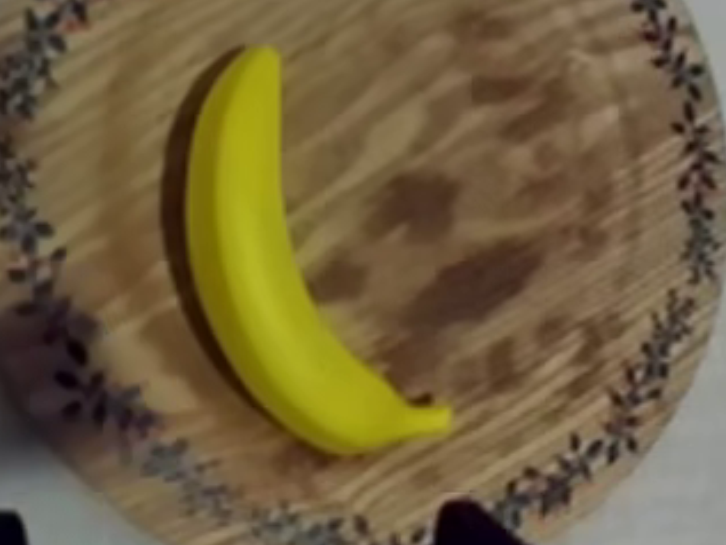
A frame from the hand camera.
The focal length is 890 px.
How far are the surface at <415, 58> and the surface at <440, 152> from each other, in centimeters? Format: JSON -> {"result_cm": 3.9}
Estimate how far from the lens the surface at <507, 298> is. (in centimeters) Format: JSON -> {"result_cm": 36.1}
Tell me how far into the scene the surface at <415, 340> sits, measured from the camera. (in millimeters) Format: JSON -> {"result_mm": 347}
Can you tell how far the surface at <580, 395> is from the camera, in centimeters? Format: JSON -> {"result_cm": 36.8}
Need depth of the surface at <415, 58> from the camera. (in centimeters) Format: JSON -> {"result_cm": 34.8}
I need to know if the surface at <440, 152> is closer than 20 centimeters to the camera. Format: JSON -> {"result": false}
